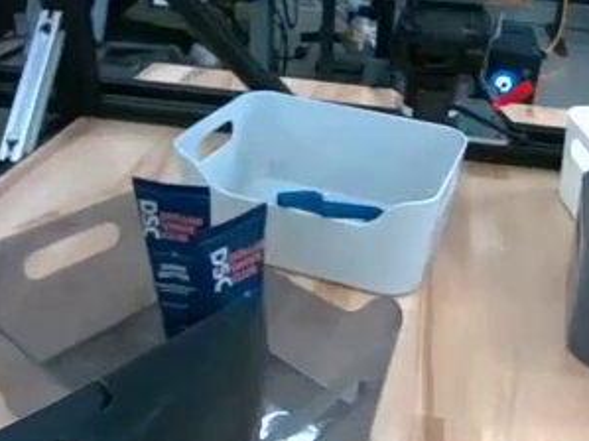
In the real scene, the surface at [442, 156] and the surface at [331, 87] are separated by 337 mm, point to point.
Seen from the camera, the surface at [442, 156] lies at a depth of 506 mm.
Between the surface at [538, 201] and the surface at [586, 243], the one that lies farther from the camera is the surface at [538, 201].
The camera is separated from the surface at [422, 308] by 440 mm.
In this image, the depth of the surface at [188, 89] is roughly 727 mm.
